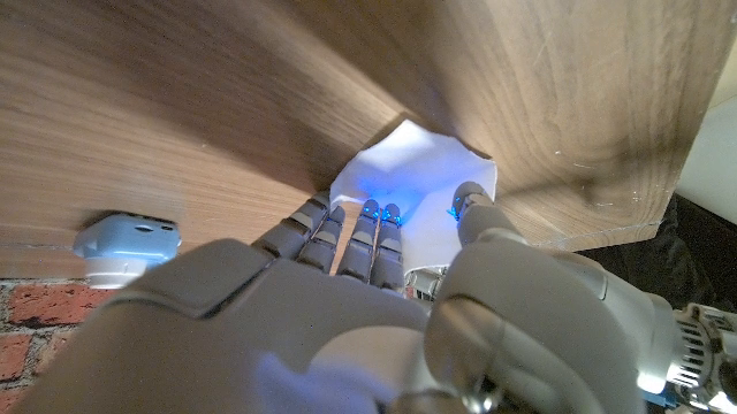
[request] For this image, is the camera closer to point <129, 28> or not, when compared with point <289, 129>? Format: JSON
[reply] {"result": true}
[request] How far would I have to move to get from point <451, 127> to point <136, 174> in a straight line? Answer in mm. Format: JSON
[reply] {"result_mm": 162}
[request] Need depth of point <136, 174> from the camera. Answer in mm. Format: JSON
[reply] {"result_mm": 130}
[request] What distance separates point <251, 280> from the camera? Answer in mm. Format: JSON
[reply] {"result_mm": 67}
